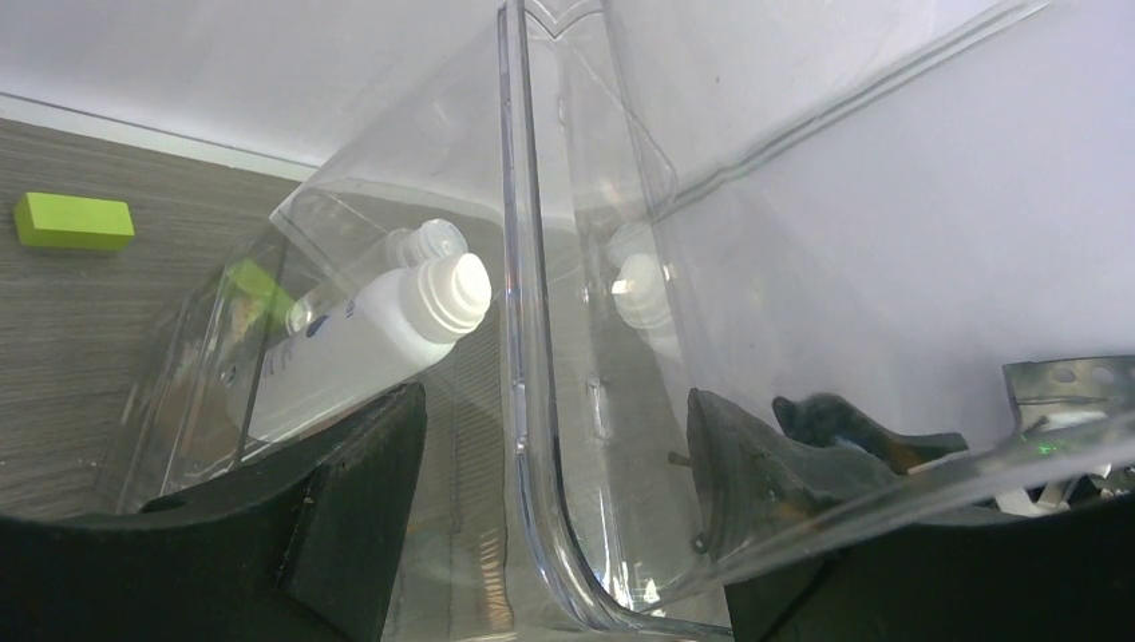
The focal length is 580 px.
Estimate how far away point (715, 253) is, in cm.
98.4
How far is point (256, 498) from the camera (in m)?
0.074
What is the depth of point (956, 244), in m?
0.810
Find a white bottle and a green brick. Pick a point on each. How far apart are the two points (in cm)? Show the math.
White bottle: at (391, 331), depth ≈ 23.7 cm
Green brick: at (60, 221), depth ≈ 33.8 cm
Offset in the image plane ≈ 23.7 cm
Depth offset = 33.8 - 23.7 = 10.1 cm
Distance = sqrt(offset in the image plane^2 + depth offset^2) = sqrt(23.7^2 + 10.1^2) = 25.8 cm
